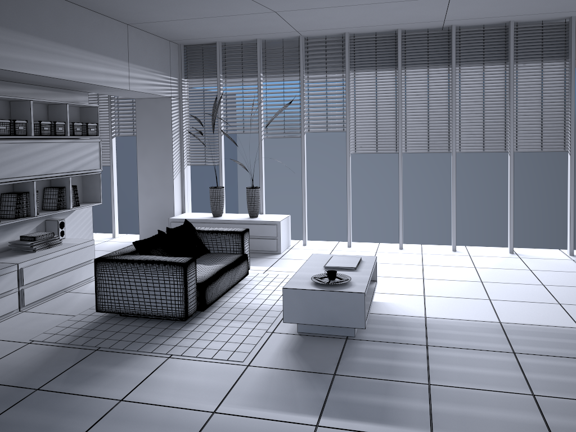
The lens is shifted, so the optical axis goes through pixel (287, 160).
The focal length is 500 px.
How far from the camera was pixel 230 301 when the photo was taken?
479 cm

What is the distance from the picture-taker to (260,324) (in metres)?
4.18

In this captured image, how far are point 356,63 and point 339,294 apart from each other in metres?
4.11

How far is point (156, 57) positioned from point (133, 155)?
8.48m

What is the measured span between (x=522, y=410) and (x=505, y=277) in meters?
2.88

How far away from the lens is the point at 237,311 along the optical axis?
451 centimetres

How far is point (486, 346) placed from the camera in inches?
145

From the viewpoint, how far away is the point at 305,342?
3805 millimetres

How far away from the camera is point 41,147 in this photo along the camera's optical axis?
5.25 metres

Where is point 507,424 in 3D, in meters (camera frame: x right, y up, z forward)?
(1.18, -1.43, 2.68)

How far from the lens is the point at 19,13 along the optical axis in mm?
4581

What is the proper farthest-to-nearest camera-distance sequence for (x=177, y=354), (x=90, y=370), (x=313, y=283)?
(x=313, y=283), (x=177, y=354), (x=90, y=370)

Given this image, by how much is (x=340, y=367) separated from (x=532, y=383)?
3.98ft

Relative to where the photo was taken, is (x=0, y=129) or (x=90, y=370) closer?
(x=90, y=370)

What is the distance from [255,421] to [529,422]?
1500 millimetres

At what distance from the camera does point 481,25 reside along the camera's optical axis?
671 centimetres

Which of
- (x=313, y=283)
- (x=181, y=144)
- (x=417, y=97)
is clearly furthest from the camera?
(x=181, y=144)

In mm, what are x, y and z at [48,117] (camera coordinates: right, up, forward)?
(-2783, 506, 5752)

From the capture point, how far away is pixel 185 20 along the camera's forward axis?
20.2 ft

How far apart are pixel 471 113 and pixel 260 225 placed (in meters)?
3.25

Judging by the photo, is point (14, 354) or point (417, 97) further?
point (417, 97)

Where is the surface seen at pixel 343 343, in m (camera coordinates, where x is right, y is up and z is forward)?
(0.43, -1.39, 3.78)

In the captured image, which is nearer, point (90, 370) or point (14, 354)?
point (90, 370)
